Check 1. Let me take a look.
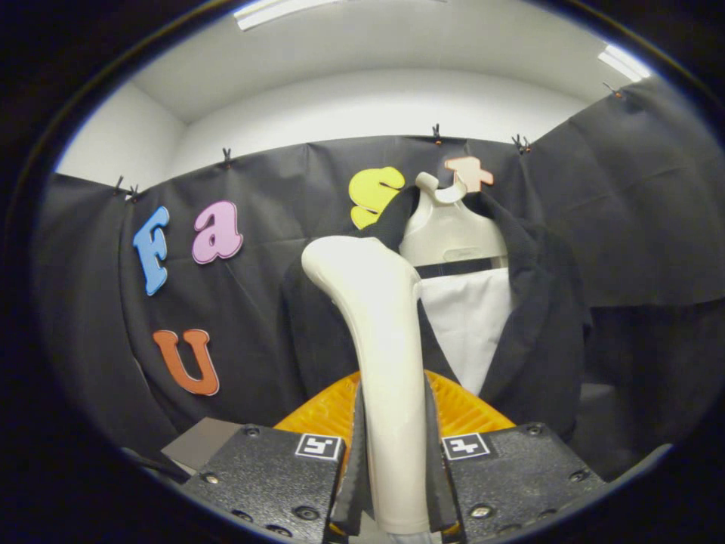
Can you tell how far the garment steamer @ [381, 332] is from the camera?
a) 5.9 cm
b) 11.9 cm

b

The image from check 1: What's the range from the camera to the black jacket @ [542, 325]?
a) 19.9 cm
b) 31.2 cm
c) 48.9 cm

a

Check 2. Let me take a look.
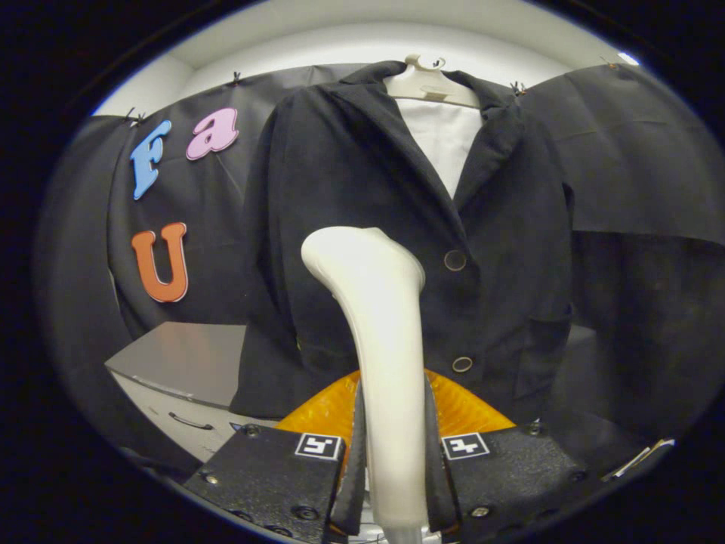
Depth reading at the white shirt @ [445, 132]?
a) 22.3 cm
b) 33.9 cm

a

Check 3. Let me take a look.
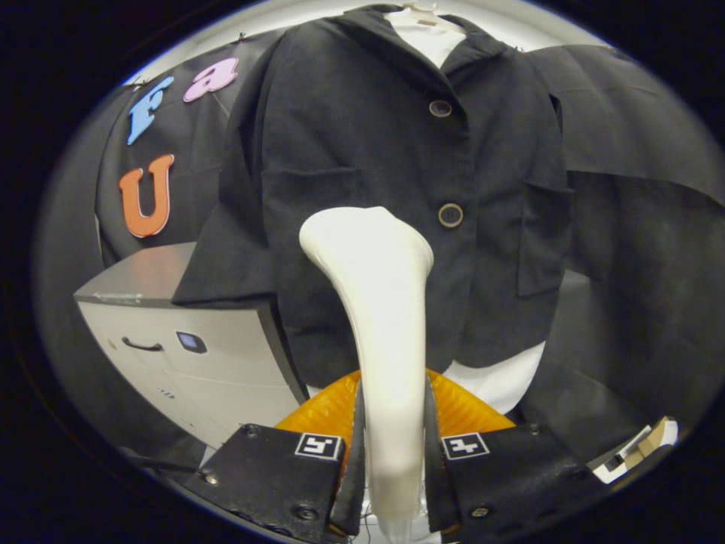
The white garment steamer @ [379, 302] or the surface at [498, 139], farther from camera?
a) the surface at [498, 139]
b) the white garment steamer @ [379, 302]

a

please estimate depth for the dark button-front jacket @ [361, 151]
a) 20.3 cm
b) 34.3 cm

a

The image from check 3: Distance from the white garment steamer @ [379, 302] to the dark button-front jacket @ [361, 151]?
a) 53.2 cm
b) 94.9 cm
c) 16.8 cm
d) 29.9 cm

c

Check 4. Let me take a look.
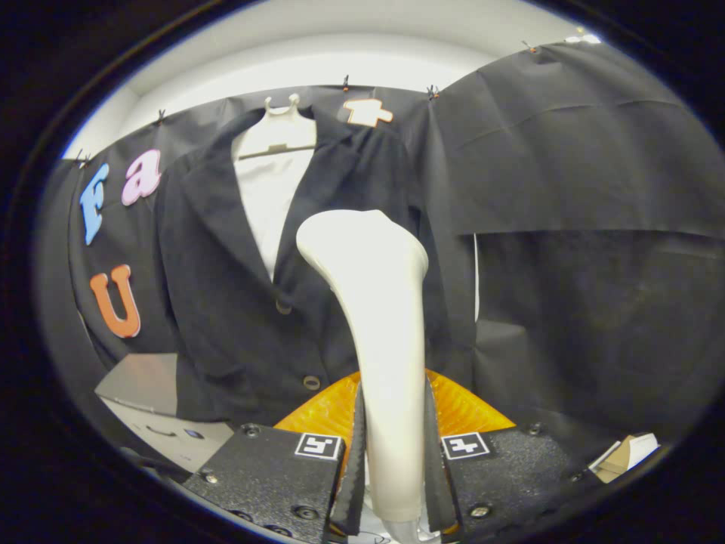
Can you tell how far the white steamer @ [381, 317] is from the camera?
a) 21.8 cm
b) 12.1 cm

b

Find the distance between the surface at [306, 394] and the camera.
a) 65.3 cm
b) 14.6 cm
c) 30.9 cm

c

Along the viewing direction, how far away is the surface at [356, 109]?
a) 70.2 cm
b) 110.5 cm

a

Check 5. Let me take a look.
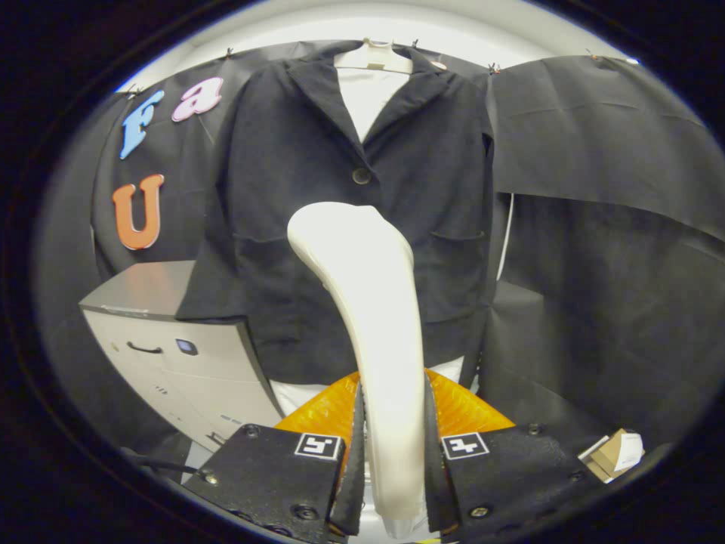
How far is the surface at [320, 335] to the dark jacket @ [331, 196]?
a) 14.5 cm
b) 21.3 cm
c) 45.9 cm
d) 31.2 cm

b

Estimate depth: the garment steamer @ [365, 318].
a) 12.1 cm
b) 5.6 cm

a

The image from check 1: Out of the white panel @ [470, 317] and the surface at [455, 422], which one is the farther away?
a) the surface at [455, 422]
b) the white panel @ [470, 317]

b

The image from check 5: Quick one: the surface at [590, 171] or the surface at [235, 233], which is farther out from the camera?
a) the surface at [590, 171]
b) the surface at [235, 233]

a

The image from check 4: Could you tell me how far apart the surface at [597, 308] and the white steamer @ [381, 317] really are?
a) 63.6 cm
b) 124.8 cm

a

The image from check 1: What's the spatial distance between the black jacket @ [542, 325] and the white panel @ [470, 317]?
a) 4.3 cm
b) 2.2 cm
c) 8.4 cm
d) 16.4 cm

c

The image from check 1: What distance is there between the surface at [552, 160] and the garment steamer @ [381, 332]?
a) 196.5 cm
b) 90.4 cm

b

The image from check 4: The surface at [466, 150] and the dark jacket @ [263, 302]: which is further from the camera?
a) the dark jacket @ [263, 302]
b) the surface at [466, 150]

b

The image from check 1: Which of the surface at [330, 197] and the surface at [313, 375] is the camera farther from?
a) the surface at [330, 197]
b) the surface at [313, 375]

a

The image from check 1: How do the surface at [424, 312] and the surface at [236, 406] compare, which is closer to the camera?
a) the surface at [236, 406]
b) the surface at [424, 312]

b

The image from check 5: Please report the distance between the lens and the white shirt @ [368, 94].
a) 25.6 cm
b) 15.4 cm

a

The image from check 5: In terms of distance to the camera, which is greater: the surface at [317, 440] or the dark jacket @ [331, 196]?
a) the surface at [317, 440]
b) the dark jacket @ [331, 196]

b

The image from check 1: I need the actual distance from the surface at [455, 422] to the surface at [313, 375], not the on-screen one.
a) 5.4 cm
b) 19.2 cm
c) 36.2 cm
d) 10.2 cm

b

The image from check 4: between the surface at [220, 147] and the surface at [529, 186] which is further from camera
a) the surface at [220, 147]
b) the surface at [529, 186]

b

